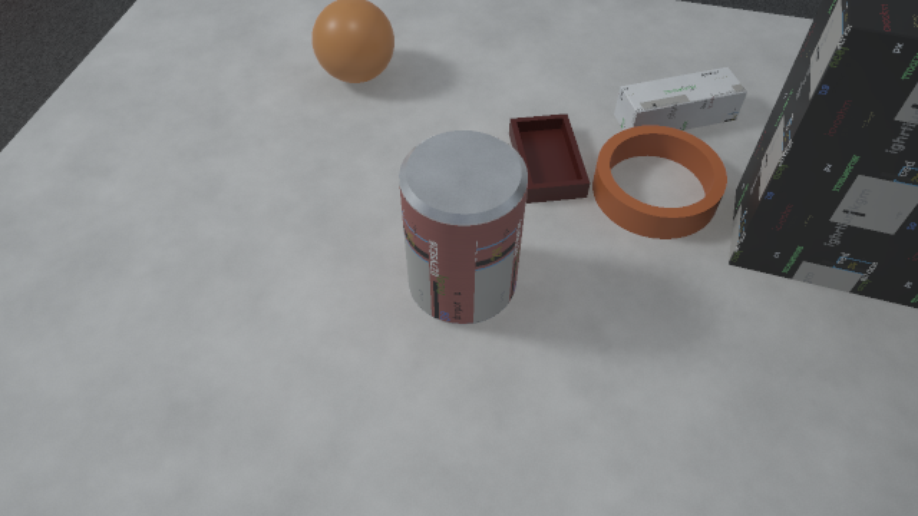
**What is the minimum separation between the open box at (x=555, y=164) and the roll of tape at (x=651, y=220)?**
Approx. 0.2 inches.

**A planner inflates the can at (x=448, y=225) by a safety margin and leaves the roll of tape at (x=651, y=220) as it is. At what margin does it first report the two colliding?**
Approx. 3.4 inches.

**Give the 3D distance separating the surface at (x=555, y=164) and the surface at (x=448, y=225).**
Approx. 7.6 inches.

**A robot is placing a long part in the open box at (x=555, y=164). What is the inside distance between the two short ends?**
Approx. 2.7 inches.

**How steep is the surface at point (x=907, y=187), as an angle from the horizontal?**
Approx. 90 degrees.

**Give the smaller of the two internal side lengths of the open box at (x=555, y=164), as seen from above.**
Approx. 1.5 inches.

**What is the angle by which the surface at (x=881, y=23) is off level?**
Approx. 1 degree.

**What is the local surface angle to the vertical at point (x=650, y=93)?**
Approx. 90 degrees.

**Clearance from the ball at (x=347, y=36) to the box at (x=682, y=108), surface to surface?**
Approx. 7.5 inches.

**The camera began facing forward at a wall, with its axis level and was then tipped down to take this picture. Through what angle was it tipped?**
Approx. 53 degrees.

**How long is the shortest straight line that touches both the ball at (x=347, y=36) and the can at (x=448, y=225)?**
Approx. 6.7 inches.

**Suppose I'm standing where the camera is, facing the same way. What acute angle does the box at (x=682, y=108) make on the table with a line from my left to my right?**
Approx. 15 degrees.

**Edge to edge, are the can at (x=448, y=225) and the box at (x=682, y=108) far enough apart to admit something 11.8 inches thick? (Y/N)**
N.

